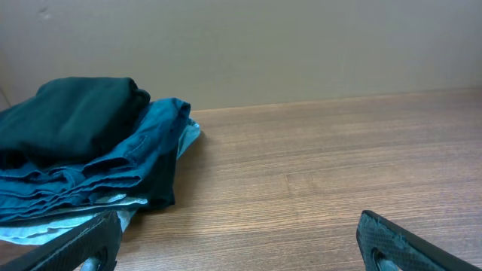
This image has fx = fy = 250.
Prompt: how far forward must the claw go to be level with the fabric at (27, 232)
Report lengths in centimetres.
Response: 13 cm.

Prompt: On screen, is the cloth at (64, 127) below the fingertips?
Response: No.

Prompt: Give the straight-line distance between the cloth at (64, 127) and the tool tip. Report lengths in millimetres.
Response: 273 mm.

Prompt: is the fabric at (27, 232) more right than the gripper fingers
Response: No.

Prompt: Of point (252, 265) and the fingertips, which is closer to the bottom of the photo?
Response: Point (252, 265).

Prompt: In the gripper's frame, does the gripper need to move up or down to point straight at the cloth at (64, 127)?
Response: Down.

